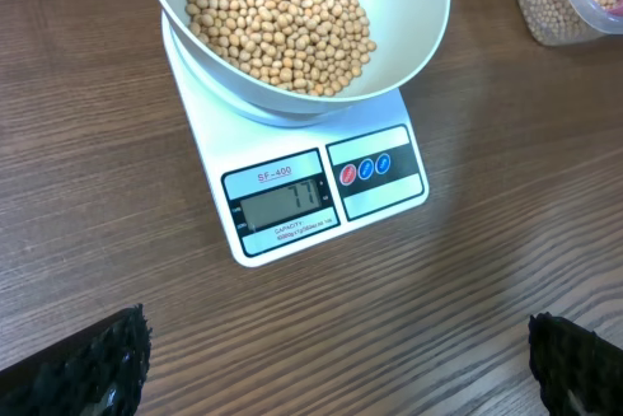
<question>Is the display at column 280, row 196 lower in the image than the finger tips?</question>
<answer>No.</answer>
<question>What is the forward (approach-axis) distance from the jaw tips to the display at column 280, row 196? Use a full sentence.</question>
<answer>The gripper's remaining advance to be level with the display at column 280, row 196 is 17 centimeters.</answer>
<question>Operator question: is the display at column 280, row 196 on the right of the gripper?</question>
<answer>no</answer>
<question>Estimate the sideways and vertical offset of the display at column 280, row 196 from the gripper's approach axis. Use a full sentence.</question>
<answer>It's 5 centimeters to the left and 5 centimeters down in the gripper's frame.</answer>
